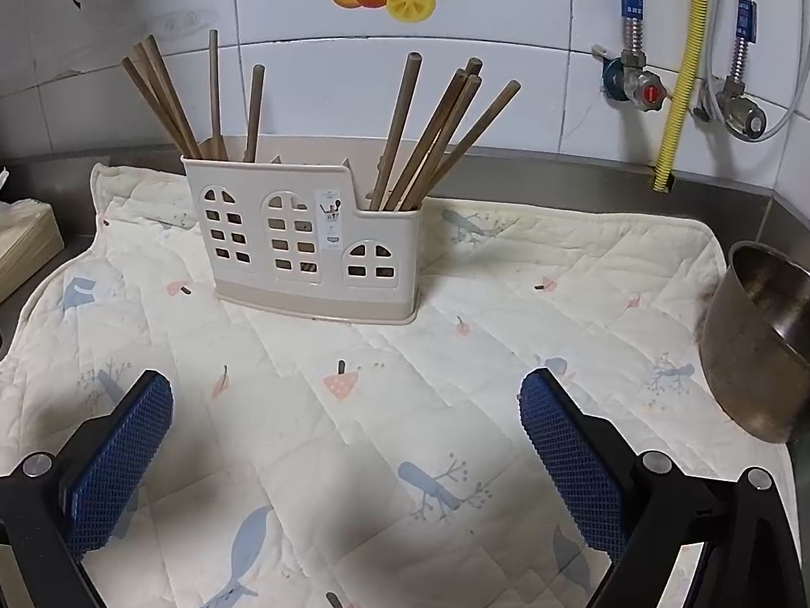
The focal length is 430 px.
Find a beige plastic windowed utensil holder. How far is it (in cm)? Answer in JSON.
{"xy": [291, 242], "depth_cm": 34.0}
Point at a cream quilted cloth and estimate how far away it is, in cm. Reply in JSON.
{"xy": [345, 508], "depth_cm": 22.4}
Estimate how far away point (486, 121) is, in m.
0.252
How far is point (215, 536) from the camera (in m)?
0.206
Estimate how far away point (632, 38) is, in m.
0.288
